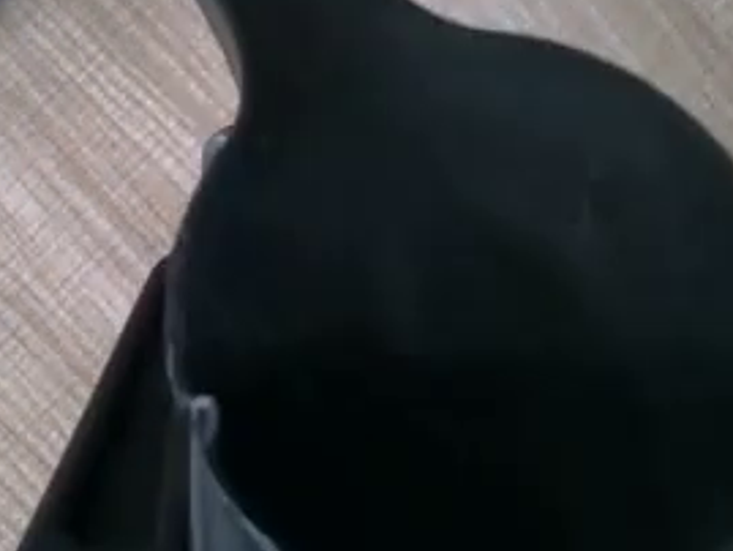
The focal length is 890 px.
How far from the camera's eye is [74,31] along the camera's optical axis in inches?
6.83

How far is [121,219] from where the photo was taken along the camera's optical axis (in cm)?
17.6

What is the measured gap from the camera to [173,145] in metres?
0.177

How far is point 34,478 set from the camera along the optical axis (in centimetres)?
17.7

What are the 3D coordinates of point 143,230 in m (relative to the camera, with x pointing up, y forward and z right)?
(0.009, 0.177, -0.045)

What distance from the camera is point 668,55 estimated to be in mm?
191

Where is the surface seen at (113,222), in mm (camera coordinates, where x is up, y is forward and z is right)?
(11, 176, -51)

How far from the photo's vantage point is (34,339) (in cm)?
17.5

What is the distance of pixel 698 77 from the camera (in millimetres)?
192

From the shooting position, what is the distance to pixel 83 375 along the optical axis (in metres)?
0.177

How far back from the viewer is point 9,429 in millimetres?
175
